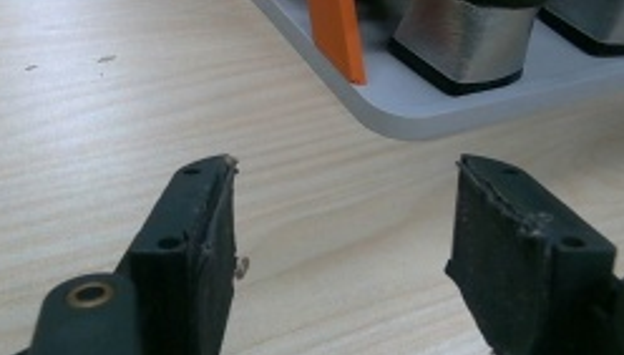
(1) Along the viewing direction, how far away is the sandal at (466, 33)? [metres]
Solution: 0.23 metres from the camera.
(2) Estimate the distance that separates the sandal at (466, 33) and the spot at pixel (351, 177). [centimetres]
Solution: About 8 centimetres apart.
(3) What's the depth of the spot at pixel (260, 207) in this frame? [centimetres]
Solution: The depth is 19 centimetres.
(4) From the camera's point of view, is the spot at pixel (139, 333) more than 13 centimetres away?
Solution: no
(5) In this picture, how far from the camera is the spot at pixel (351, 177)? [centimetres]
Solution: Around 21 centimetres.
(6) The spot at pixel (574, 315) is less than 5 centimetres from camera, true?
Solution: no
